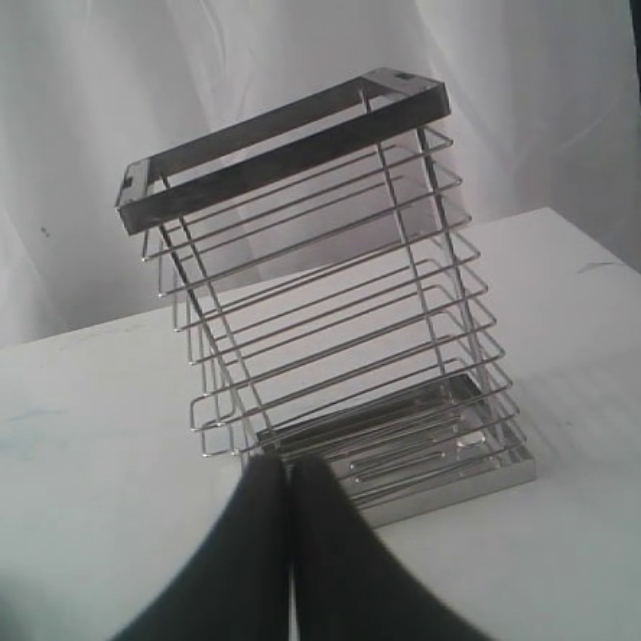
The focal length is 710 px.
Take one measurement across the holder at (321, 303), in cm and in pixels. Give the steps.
Actual size ≈ 23.7 cm
Edge pixels: (268, 111), (404, 518)
Size in the image = √((404 − 268)² + (518 − 111)²) = 429 px
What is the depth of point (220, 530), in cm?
9.0
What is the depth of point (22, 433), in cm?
58.3
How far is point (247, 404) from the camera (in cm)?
52.9
